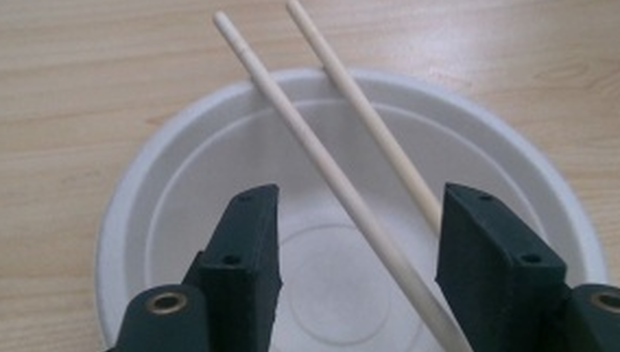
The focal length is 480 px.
- depth at the white bowl located at <164, 173>: 14.4cm
- camera range to the point at <337, 318>: 16.1cm
- the point at <97, 165> farther than the point at <44, 265> by: 3.0cm
- depth order the point at <481, 38> vs the point at <66, 300> - farther: the point at <481, 38>
- the point at <180, 215> distance from viewpoint: 15.1cm
- Distance (the white bowl located at <164, 173>, the point at <180, 215>): 1.5cm
